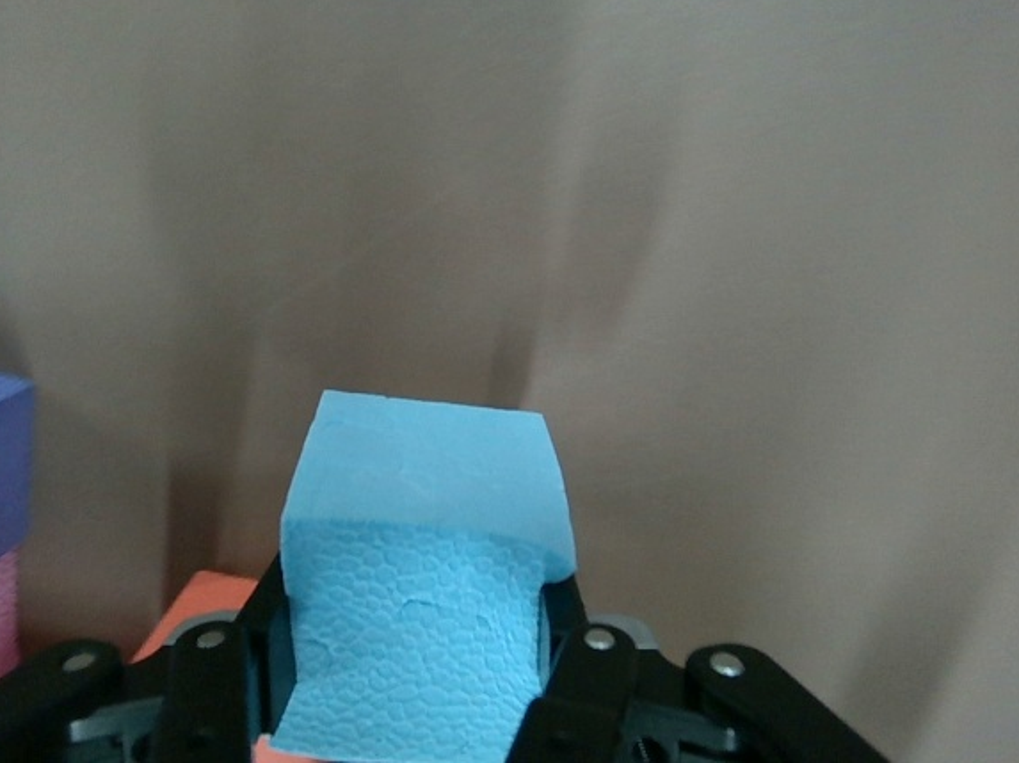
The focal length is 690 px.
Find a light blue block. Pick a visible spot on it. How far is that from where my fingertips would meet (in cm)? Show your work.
Where the fingertips would meet: at (423, 604), depth ~ 16.4 cm
Light blue block: at (427, 523), depth ~ 13.2 cm
Ahead = object depth - fingertip depth = 13.2 - 16.4 = -3.2 cm
Right of the fingertips ~ 0.3 cm
Down from the fingertips ~ -2.8 cm
Distance = sqrt(ahead**2 + right**2 + down**2) = sqrt((-3.2)**2 + 0.3**2 + (-2.8)**2) = 4.3 cm
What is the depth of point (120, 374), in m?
0.22
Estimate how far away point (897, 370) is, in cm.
20.3
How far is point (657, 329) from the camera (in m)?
0.21
